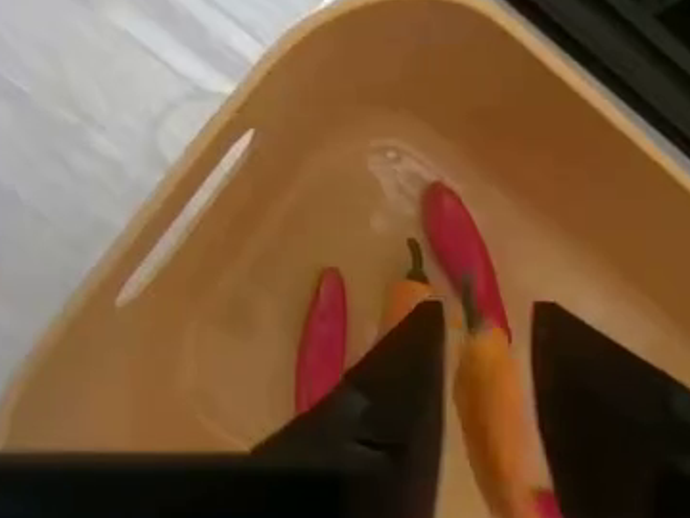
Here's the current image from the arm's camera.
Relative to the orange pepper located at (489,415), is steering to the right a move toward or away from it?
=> Toward
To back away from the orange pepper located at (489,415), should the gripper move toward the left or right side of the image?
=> Left
